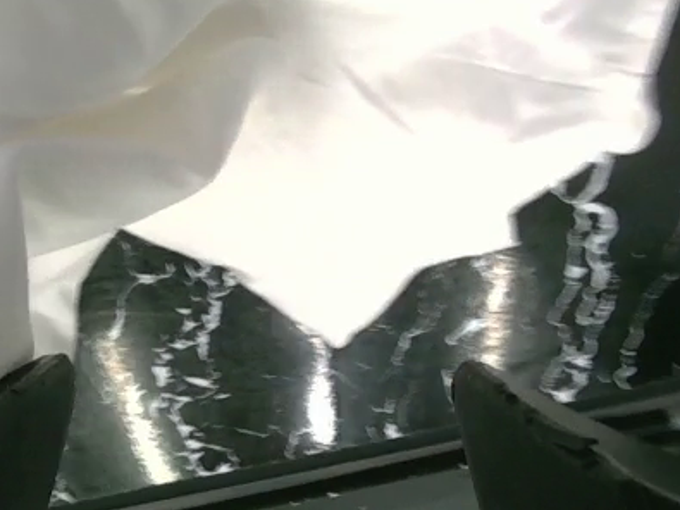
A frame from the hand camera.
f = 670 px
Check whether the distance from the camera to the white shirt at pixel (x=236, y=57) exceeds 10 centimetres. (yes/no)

yes

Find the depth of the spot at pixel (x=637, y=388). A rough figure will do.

Roughly 42 centimetres from the viewpoint.

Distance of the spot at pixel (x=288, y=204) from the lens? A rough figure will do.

29 centimetres.

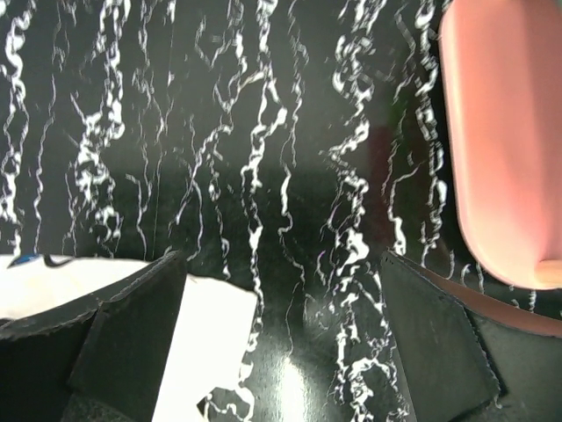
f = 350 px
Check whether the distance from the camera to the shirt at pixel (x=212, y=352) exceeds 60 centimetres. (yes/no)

no

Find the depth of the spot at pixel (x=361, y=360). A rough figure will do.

Roughly 40 centimetres from the viewpoint.

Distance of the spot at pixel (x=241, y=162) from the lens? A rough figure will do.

44 centimetres.

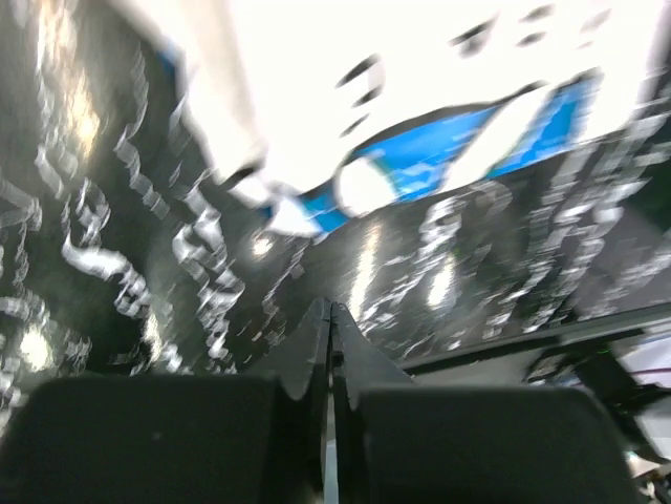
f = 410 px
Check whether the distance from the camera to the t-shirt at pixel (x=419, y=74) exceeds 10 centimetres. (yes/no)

yes

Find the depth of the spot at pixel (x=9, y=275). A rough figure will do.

Roughly 22 centimetres from the viewpoint.

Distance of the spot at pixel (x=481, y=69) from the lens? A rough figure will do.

23 centimetres.

